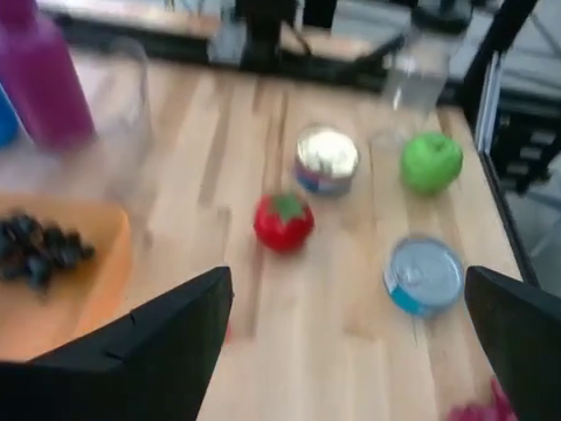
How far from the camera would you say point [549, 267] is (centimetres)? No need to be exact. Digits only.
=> 150
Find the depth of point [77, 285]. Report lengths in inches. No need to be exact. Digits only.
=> 15
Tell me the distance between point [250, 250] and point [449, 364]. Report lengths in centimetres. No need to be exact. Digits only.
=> 24
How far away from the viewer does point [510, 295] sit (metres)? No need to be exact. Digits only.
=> 0.08
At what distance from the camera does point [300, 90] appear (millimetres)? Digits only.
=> 626
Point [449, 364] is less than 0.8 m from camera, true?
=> yes
